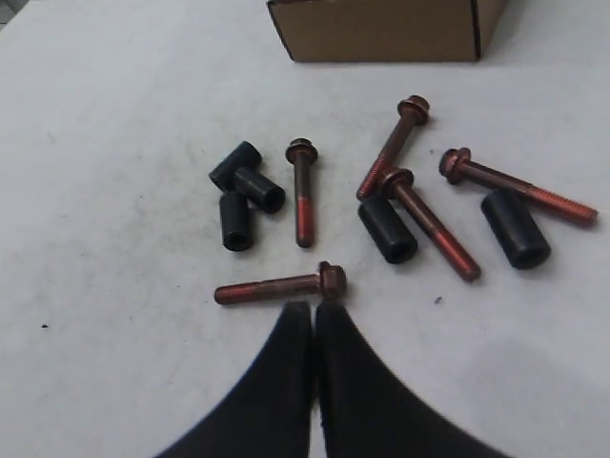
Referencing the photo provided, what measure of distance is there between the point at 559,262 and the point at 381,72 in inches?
7.20

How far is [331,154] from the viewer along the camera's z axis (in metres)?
0.299

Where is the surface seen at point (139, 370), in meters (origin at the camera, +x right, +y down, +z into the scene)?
(-0.089, 0.085, 0.247)

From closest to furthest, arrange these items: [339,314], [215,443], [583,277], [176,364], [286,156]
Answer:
[215,443], [339,314], [583,277], [176,364], [286,156]

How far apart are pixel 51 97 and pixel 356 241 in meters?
0.417

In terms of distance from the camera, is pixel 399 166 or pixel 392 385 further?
pixel 399 166

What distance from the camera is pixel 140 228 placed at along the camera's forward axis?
1.045ft

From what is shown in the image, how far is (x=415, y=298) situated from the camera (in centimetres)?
22.0

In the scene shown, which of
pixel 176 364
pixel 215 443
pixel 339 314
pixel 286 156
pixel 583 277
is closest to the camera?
pixel 215 443

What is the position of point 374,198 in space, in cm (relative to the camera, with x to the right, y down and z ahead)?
(3.5, -0.5, 24.8)

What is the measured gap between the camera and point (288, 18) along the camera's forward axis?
0.343 m

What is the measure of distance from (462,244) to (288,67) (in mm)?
221

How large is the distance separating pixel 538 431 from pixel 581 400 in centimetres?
2.0

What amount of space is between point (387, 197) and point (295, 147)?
0.224 ft

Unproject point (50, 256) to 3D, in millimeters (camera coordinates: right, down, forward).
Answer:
(-182, 33, 333)

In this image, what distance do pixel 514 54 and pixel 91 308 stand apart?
0.306m

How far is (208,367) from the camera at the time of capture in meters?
0.234

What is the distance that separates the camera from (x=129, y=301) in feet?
0.916

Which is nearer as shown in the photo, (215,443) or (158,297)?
(215,443)

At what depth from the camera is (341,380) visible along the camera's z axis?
0.084 m

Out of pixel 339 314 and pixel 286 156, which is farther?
pixel 286 156

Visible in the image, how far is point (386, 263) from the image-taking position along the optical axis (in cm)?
23.6

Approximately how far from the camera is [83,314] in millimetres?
286
